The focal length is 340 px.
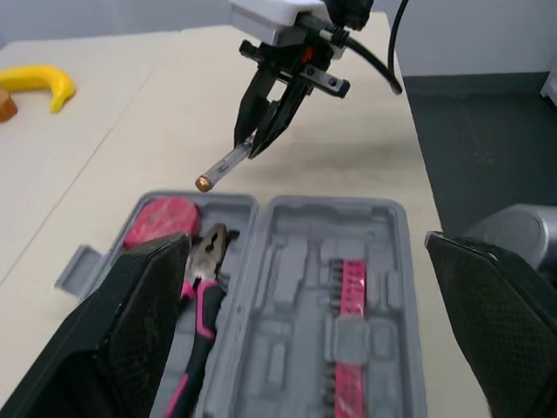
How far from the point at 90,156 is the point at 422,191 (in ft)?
1.284

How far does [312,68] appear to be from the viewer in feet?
0.817

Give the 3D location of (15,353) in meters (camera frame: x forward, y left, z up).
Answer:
(0.260, 0.205, -0.111)

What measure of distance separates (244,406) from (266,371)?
0.080ft

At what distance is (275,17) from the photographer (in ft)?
0.607

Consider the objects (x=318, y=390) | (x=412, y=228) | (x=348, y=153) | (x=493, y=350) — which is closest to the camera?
(x=493, y=350)

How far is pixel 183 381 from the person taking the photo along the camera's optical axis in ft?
0.720

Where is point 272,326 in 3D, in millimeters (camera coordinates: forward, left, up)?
(242, 6, -83)

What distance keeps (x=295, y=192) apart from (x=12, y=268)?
278 millimetres

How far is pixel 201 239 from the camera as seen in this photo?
300 millimetres

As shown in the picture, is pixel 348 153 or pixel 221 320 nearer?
pixel 221 320

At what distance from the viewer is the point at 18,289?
30.0 centimetres

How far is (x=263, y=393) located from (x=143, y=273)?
0.181 meters

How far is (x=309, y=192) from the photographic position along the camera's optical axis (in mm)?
337

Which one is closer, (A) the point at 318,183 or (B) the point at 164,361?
(B) the point at 164,361

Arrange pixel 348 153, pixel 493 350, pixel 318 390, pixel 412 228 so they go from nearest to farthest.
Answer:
pixel 493 350, pixel 318 390, pixel 412 228, pixel 348 153

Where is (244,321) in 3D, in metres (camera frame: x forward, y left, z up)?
(0.239, 0.025, -0.079)

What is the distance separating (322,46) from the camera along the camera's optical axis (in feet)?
0.789

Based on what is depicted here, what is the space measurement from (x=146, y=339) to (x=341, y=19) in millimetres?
255

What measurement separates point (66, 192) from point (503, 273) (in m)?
0.429

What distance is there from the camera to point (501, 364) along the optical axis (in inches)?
2.69

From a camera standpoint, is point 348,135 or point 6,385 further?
point 348,135

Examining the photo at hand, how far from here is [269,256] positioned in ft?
0.911
